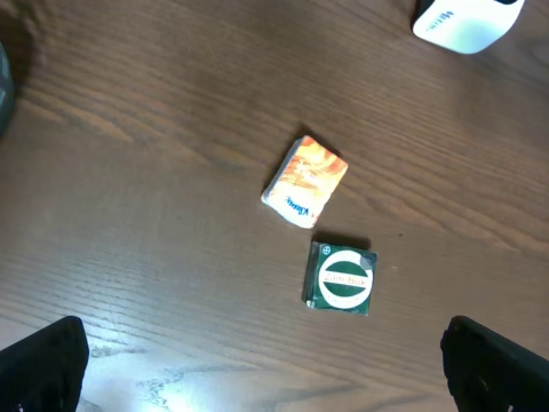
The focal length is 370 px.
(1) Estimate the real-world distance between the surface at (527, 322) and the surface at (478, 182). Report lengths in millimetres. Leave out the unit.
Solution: 177
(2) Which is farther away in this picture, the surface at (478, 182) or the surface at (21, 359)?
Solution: surface at (478, 182)
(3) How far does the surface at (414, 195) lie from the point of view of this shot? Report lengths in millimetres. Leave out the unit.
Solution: 410
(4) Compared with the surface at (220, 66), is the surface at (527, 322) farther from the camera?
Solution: Yes.
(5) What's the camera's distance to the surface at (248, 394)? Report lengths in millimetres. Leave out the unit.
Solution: 357
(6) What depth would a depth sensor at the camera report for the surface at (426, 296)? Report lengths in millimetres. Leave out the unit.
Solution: 410
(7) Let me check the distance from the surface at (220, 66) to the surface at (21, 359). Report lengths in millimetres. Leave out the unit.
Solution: 331
